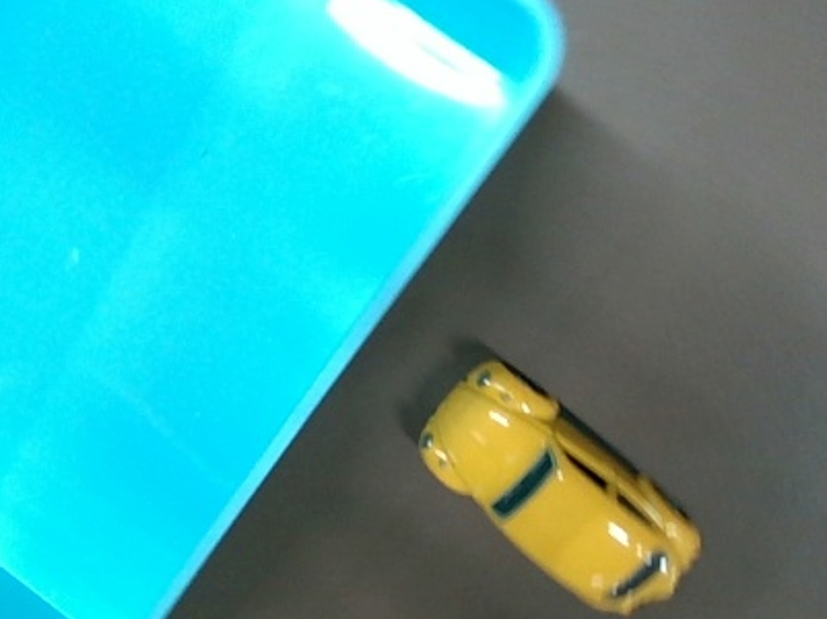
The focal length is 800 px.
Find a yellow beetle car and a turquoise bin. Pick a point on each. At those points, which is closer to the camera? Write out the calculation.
Yellow beetle car: at (566, 498), depth ≈ 27.0 cm
Turquoise bin: at (54, 190), depth ≈ 31.9 cm
Compare the depths: 27.0 < 31.9
Closer: yellow beetle car
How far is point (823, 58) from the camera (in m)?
0.242
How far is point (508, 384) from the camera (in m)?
0.280
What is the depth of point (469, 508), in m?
0.315
